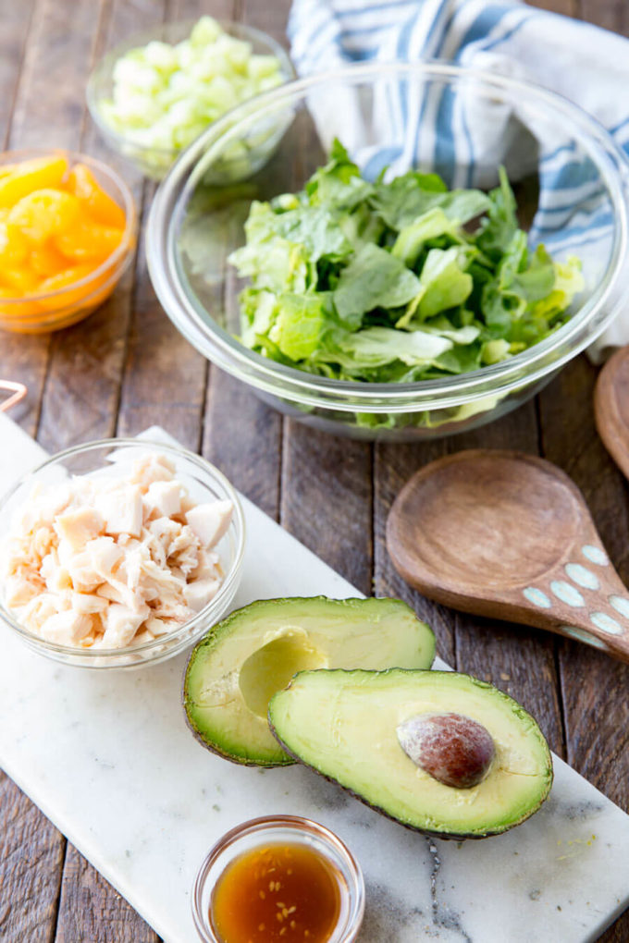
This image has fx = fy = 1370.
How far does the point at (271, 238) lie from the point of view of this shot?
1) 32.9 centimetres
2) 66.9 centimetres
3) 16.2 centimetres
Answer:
2) 66.9 centimetres
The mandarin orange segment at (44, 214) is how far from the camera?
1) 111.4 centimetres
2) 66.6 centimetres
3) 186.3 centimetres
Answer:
2) 66.6 centimetres
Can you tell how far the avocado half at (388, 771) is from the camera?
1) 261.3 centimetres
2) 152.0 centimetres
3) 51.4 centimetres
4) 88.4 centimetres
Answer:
3) 51.4 centimetres
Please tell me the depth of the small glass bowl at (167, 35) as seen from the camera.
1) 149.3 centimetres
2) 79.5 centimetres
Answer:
2) 79.5 centimetres
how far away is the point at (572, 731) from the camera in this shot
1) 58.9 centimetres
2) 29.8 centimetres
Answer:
1) 58.9 centimetres
